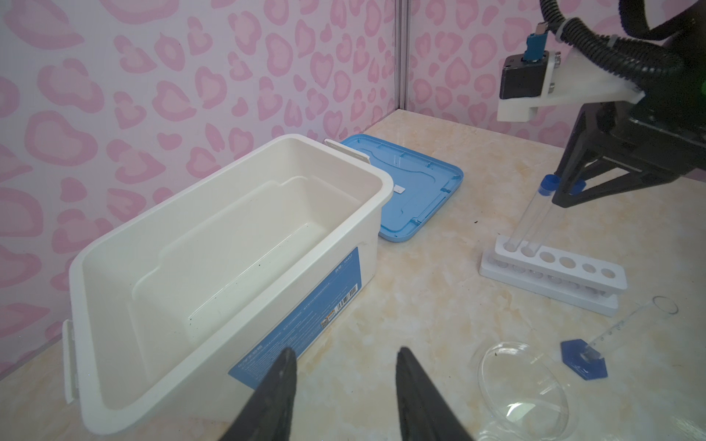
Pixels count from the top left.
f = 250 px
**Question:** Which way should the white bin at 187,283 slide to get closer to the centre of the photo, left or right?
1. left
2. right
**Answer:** 2

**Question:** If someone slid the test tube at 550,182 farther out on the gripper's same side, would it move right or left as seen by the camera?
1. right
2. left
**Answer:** 1

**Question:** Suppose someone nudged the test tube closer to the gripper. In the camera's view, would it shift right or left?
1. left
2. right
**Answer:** 1

